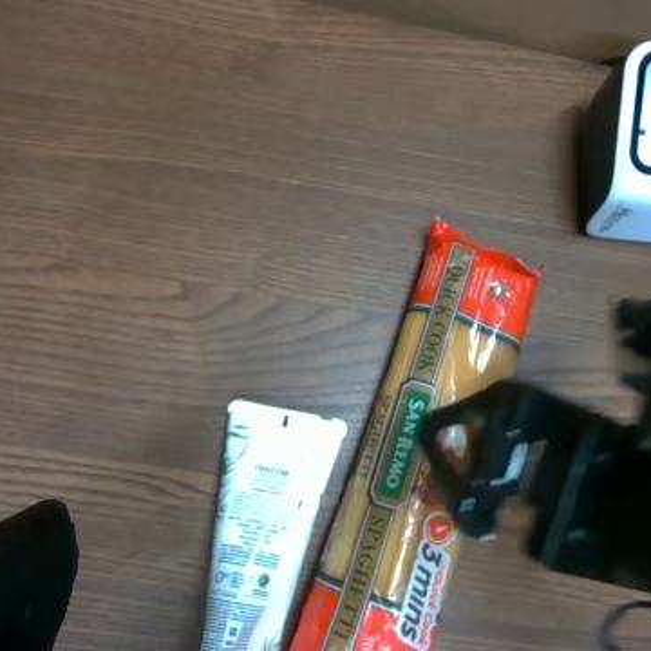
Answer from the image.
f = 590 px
> I want to know the distance between the gripper fingertips and the cream tube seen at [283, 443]. Report lengths in cm. Tell me briefly.
The gap is 28.3 cm.
